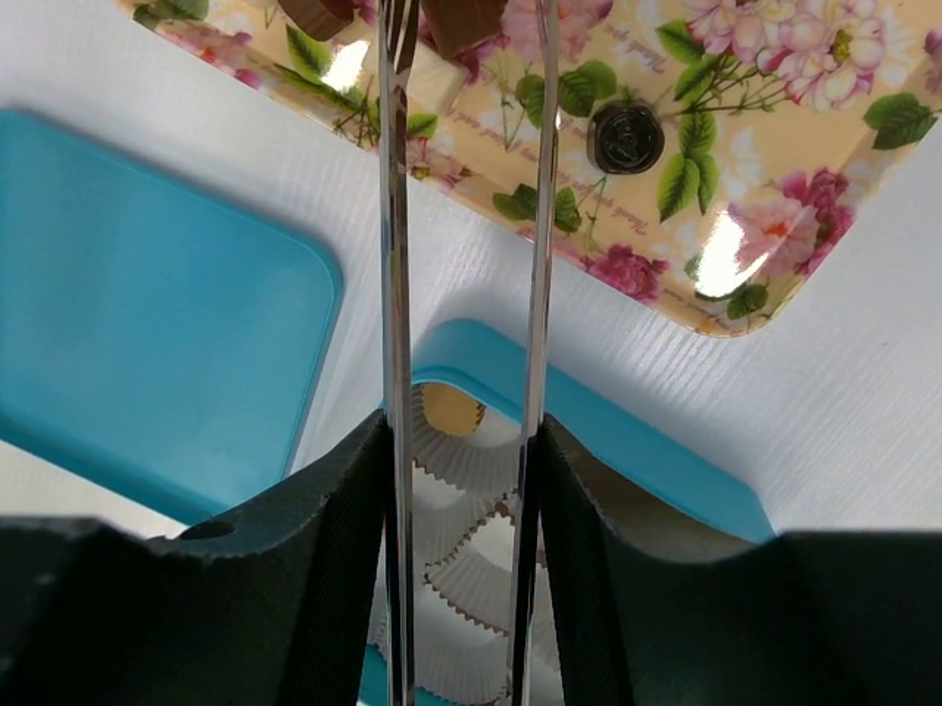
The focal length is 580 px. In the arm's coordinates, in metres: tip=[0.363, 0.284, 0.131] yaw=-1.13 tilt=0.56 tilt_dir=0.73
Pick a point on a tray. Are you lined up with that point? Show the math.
Tray: at (786, 102)
Spot straight below the gripper: (512, 308)
Offset right in the image ≈ 0.097 m
Offset up in the image ≈ 0.084 m
Image right, in the arm's axes = (cos(yaw), sin(yaw)) = (cos(-1.13), sin(-1.13)) = (0.427, -0.904)
Image up, in the arm's axes = (-sin(yaw), cos(yaw)) = (0.904, 0.427)
Move = offset right × image right + offset up × image up = 0.097 × (0.427, -0.904) + 0.084 × (0.904, 0.427) = (0.117, -0.052) m
New position = tip + move = (0.363, 0.284) + (0.117, -0.052) = (0.480, 0.232) m
Length of the move = √(0.117² + (-0.052)²) = 0.128 m
Lined up (within 0.02 m)? 0.128 ≥ 0.02, so no
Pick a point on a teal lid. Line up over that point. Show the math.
Teal lid: at (168, 316)
Spot straight below the gripper: (512, 308)
Offset right in the image ≈ -0.172 m
Offset up in the image ≈ -0.014 m
Image right, in the arm's axes = (cos(yaw), sin(yaw)) = (cos(-1.13), sin(-1.13)) = (0.427, -0.904)
Image up, in the arm's axes = (-sin(yaw), cos(yaw)) = (0.904, 0.427)
Move = offset right × image right + offset up × image up = -0.172 × (0.427, -0.904) + (-0.014) × (0.904, 0.427) = (-0.086, 0.150) m
New position = tip + move = (0.363, 0.284) + (-0.086, 0.150) = (0.277, 0.434) m
Length of the move = √((-0.086)² + 0.150²) = 0.173 m
Already lined up (within 0.02 m)? 0.173 ≥ 0.02, so no
